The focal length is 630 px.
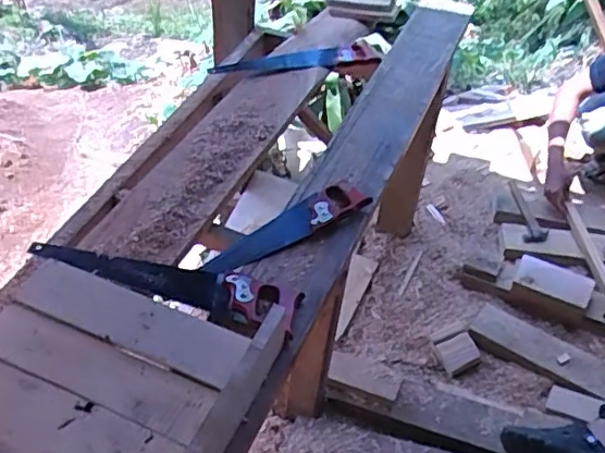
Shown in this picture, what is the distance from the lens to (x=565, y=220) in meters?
2.024

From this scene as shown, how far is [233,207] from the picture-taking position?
6.798 feet

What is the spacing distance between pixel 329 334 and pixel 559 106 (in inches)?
46.34

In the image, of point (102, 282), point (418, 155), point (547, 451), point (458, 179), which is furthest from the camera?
point (458, 179)

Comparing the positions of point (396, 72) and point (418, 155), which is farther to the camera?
point (418, 155)

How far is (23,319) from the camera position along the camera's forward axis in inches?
37.32

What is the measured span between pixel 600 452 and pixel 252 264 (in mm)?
869

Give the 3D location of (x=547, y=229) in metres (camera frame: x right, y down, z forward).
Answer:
(0.773, 0.009, 1.979)

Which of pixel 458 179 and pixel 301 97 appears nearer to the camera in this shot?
pixel 301 97

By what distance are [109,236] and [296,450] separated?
28.40 inches

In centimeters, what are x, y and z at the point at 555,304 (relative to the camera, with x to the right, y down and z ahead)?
(70.5, 21.7, 174.9)

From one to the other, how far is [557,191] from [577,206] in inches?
6.36

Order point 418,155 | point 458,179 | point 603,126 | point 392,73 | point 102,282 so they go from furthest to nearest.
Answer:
point 458,179, point 603,126, point 418,155, point 392,73, point 102,282

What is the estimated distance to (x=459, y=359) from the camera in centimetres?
168.5

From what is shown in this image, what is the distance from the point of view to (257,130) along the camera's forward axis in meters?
1.326

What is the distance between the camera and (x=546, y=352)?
5.441 ft

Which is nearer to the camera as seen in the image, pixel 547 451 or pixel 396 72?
pixel 547 451

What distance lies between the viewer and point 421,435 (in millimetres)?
1511

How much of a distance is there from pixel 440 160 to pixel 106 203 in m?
1.522

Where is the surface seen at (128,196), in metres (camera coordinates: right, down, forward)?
(-0.329, -0.057, 1.191)

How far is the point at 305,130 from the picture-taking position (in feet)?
7.642

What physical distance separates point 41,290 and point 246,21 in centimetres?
116.8

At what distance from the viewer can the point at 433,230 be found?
2.027 m
